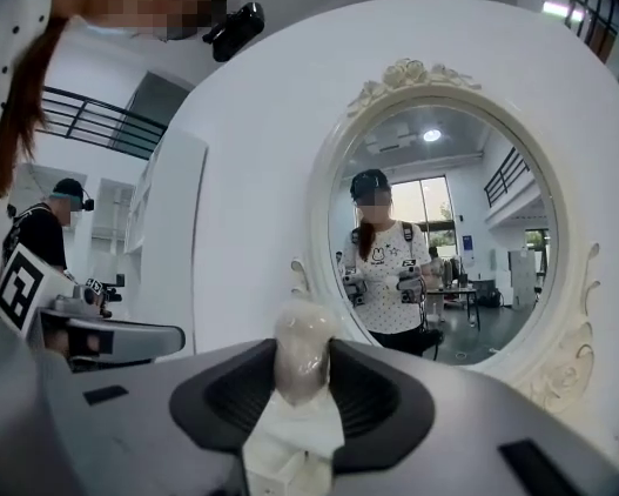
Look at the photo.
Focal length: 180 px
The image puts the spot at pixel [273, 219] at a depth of 19.7 in.
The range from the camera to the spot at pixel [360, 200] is 14.1 in.
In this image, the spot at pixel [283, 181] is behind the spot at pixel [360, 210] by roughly 5.4 in.
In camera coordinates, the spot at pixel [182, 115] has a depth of 66.2 in.
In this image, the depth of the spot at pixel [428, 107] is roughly 11.5 in.
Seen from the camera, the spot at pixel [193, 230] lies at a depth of 32.3 in.
